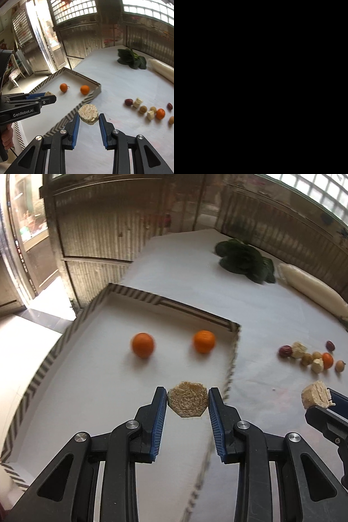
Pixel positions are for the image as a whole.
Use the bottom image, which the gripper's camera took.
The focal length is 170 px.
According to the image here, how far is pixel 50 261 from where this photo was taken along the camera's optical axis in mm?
1349

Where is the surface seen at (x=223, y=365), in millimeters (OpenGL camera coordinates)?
(69, -25, -236)

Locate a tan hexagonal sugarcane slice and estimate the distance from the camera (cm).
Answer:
[188,403], 11.1 cm

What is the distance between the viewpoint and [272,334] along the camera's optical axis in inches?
11.11

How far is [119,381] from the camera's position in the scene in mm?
210

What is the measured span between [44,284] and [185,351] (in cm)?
198.7

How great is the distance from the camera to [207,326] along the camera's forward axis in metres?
0.258

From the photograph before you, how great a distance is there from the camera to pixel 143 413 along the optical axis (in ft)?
0.297

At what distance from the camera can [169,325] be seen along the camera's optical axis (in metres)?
0.264

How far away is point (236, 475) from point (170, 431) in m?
0.100

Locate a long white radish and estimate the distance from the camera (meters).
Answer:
(315, 291), 0.347 meters

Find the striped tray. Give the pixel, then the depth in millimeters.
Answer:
(138, 296), 264 millimeters

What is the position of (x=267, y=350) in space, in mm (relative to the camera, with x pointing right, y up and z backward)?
(155, -4, -260)

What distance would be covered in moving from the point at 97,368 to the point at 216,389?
16.8 cm

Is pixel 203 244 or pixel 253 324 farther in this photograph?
pixel 203 244

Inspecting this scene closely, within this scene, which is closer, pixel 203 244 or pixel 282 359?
pixel 282 359

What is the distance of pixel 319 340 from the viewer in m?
0.293

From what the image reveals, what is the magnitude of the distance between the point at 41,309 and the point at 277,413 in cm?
185.8

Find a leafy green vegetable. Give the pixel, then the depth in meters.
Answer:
[245,259], 0.371 meters

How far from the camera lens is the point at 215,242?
1.526 ft

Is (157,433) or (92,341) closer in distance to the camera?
(157,433)
